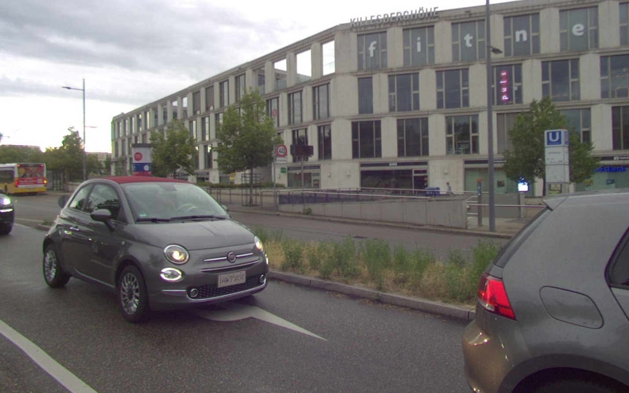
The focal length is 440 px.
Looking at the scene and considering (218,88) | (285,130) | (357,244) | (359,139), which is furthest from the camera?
(218,88)

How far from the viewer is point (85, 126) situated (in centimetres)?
3988

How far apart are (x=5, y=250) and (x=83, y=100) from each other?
34.8m

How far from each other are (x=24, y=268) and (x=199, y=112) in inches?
2315

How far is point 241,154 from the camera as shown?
81.7ft

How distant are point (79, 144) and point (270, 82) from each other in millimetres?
20743

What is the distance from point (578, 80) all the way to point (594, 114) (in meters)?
2.93

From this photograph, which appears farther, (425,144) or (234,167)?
(425,144)

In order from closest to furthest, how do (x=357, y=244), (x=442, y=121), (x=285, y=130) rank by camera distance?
(x=357, y=244)
(x=442, y=121)
(x=285, y=130)

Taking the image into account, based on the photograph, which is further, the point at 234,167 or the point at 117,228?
the point at 234,167

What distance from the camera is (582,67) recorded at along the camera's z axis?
33791mm

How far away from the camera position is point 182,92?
67579mm

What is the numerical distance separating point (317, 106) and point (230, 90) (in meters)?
17.6

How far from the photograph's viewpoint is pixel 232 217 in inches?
225

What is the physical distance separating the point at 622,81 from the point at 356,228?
130ft

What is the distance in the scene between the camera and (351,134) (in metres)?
40.3

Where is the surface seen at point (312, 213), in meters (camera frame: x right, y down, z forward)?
(-0.08, 0.73, 19.77)

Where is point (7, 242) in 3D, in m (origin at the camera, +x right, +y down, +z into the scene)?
(-7.46, 1.08, 10.89)

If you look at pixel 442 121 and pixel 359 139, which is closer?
pixel 442 121

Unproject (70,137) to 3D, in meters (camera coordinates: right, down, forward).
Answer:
(-25.10, -5.95, 45.38)

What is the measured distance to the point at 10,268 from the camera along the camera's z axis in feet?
24.5

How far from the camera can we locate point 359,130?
40.1 meters

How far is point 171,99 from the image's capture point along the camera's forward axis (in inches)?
2809
